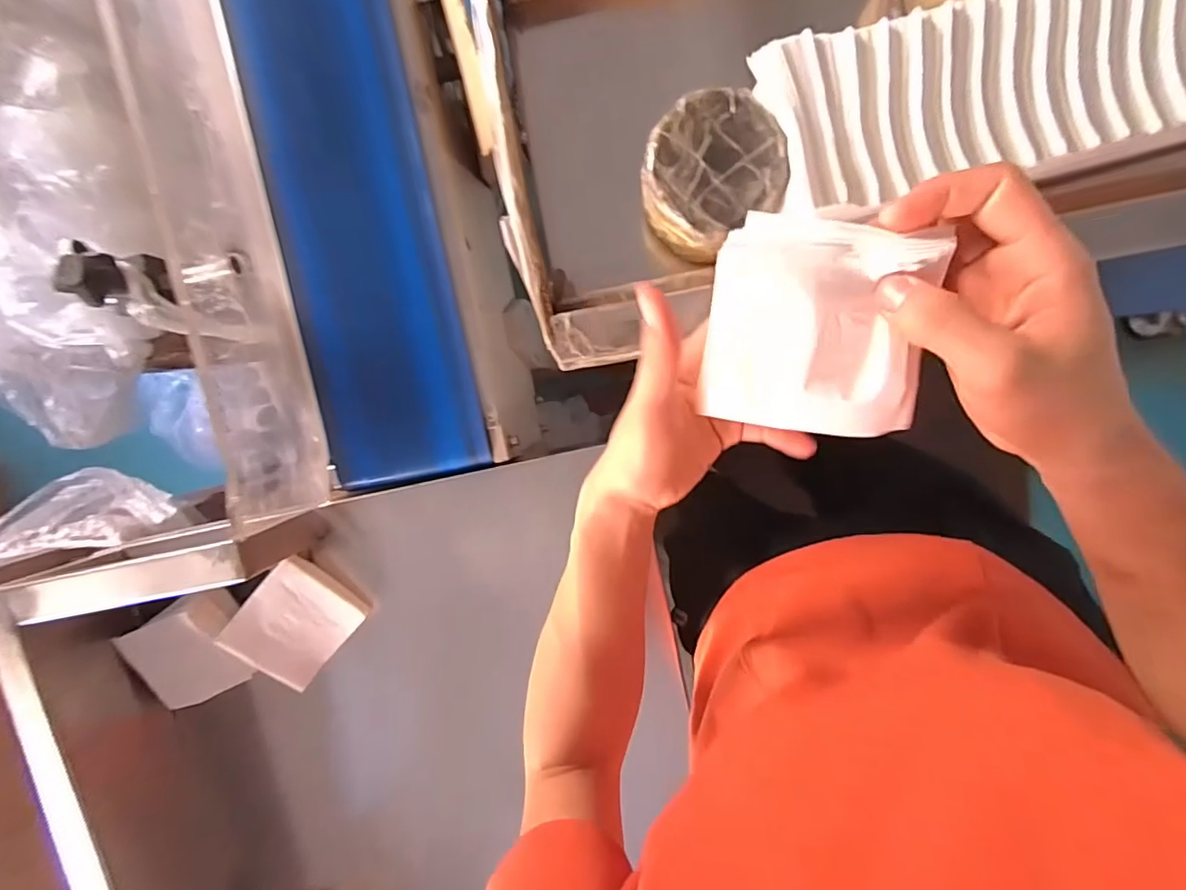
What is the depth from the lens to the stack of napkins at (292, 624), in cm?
49.6
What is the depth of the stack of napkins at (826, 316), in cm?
25.9
